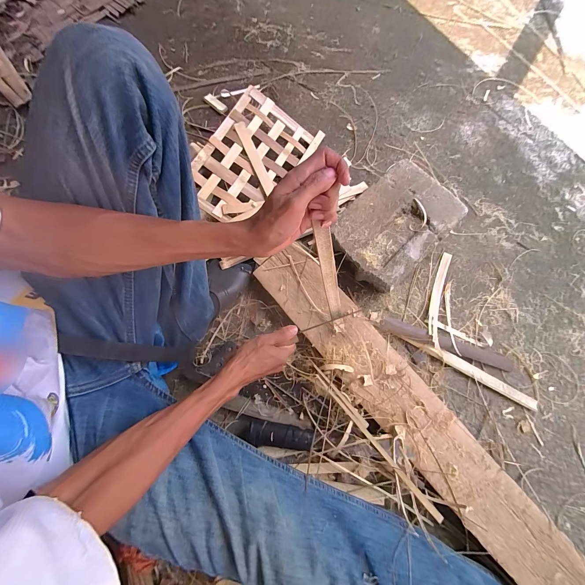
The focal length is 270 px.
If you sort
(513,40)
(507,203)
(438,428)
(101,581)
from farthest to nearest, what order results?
(513,40) → (507,203) → (438,428) → (101,581)

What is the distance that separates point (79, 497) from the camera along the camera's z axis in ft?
0.878

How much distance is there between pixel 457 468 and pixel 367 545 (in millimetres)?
223

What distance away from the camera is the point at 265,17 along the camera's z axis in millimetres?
889

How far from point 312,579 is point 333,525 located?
0.071 m

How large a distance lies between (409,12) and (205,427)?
136.5 cm

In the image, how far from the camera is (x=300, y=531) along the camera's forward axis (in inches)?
15.33

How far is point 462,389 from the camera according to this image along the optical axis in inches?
23.79

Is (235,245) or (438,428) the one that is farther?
(438,428)

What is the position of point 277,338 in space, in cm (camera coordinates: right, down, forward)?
(-2.5, 7.9, 47.2)

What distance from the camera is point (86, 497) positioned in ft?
0.881

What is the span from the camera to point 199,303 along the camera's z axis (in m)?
0.514

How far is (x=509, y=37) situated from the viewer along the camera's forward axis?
2.952ft

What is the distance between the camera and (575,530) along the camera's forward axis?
0.532 m

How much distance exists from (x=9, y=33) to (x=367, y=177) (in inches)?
44.67

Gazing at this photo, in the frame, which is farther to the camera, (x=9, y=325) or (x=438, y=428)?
(x=438, y=428)

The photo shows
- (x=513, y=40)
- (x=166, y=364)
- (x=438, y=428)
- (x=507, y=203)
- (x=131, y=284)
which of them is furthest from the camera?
(x=513, y=40)

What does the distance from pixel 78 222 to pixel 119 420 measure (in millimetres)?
256

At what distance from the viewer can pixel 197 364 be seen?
0.582 meters

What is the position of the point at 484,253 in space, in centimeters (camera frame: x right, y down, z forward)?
(49.1, -9.8, 69.9)

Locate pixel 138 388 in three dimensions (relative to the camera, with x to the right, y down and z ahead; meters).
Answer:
(-0.214, 0.133, 0.380)

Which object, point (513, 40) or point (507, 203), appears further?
point (513, 40)

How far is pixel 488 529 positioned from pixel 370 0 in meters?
1.482
